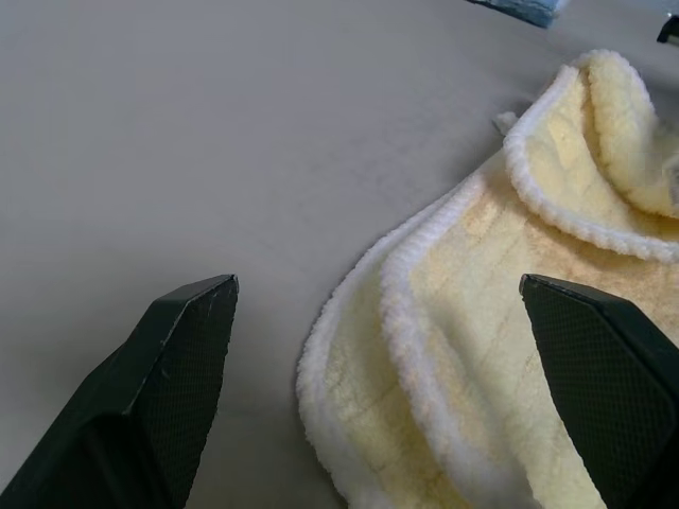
- nearer the camera, the spot at (574,319) or the spot at (550,233): the spot at (574,319)
- depth of the spot at (601,235): 0.16 metres
- the spot at (55,334) z-depth: 0.12 metres
- the spot at (447,319) vs the spot at (133,382) closest: the spot at (133,382)
- the spot at (435,220) distance from viewpoint: 0.16 metres
